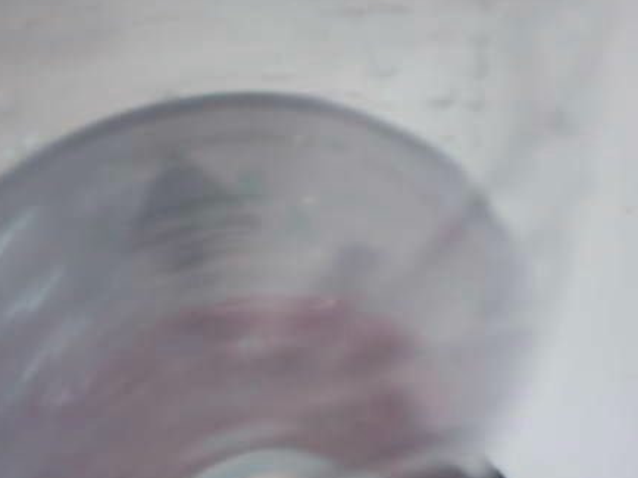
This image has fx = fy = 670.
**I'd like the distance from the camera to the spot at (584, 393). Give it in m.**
0.194 meters.

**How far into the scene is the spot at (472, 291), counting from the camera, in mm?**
229 millimeters.

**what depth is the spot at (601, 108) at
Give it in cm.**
29.2 centimeters.

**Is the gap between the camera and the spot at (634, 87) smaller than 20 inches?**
Yes.

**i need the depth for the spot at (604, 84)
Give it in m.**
0.305 meters.

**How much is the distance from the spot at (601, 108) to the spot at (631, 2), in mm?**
107 millimeters.

